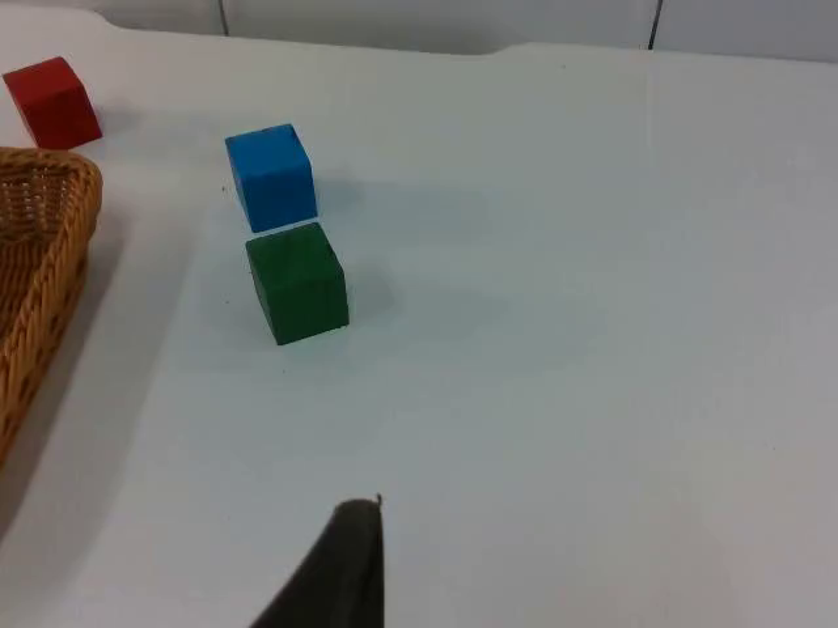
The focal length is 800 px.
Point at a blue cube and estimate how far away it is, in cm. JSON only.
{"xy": [269, 160], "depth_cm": 54.5}
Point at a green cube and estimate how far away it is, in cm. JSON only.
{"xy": [297, 274], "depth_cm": 47.7}
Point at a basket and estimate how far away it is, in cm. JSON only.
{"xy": [50, 189], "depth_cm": 53.3}
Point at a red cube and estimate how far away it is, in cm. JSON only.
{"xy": [47, 92], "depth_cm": 60.2}
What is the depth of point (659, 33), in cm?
72.5
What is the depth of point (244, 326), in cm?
51.6
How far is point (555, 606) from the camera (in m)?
0.396
